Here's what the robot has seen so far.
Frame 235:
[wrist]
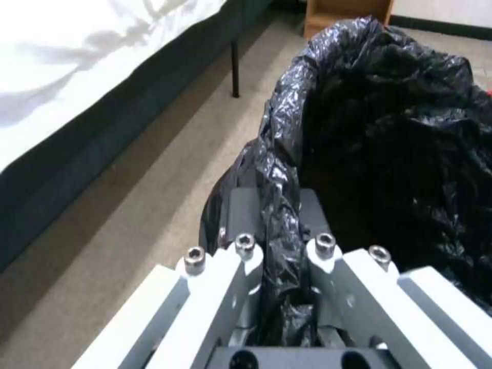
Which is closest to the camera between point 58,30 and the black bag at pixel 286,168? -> the black bag at pixel 286,168
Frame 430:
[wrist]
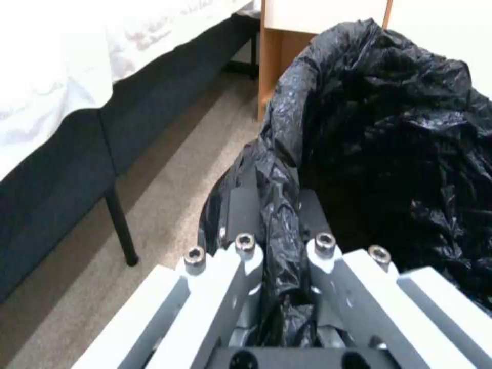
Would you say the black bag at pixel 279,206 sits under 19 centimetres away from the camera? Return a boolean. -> true
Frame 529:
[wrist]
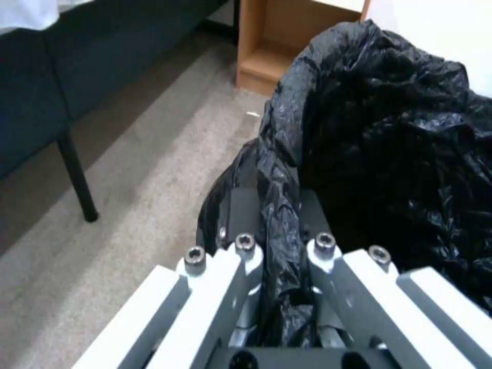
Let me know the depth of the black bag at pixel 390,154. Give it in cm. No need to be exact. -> approximately 19 centimetres
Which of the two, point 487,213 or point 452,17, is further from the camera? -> point 452,17
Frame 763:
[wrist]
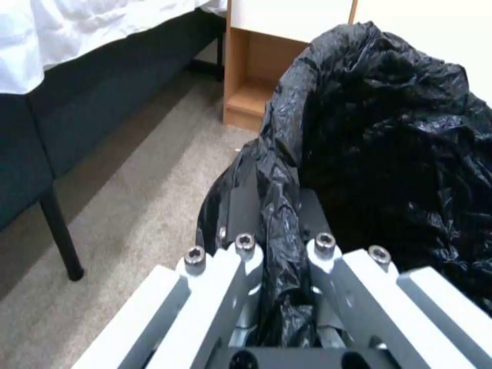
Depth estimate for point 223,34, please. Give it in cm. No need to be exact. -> approximately 120 centimetres
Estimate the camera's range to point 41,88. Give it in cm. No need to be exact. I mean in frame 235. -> approximately 28 centimetres
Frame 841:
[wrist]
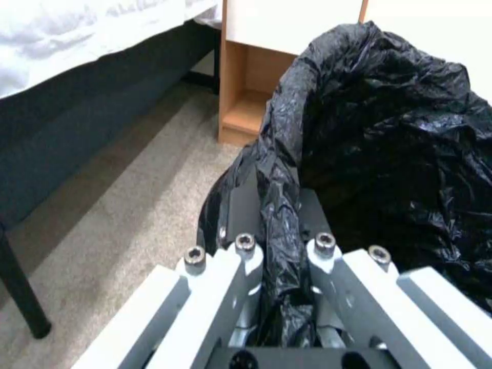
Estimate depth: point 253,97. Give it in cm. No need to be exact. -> approximately 106 centimetres
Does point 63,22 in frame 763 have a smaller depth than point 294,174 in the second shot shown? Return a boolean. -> false
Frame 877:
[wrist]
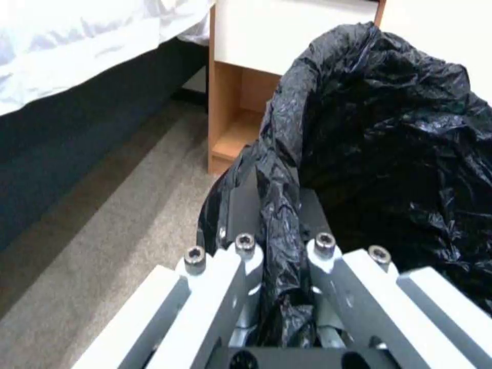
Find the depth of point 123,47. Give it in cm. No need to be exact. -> approximately 40 centimetres
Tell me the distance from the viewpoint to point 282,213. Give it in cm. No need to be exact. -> approximately 10 centimetres
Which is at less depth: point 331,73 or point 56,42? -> point 331,73
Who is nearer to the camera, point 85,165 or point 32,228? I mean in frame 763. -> point 32,228
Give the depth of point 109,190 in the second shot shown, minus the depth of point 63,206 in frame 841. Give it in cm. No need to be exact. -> -18 centimetres
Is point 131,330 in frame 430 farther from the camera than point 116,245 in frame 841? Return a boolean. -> false
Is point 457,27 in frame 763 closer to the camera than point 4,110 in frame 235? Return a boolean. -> false
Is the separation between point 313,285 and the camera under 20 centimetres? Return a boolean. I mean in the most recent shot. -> true
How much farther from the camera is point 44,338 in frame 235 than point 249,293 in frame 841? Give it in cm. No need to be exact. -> 38 centimetres
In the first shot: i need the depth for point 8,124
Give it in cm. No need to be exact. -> approximately 26 centimetres
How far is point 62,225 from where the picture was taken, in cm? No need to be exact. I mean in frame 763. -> approximately 46 centimetres
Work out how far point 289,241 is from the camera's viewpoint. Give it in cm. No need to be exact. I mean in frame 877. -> approximately 9 centimetres
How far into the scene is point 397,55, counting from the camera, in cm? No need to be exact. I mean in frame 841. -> approximately 16 centimetres
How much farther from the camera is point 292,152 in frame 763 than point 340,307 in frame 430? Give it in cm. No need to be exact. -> 3 centimetres
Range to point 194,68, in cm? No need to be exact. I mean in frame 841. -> approximately 126 centimetres
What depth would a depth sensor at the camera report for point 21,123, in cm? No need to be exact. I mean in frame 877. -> approximately 32 centimetres
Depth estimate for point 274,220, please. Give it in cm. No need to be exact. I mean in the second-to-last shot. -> approximately 10 centimetres
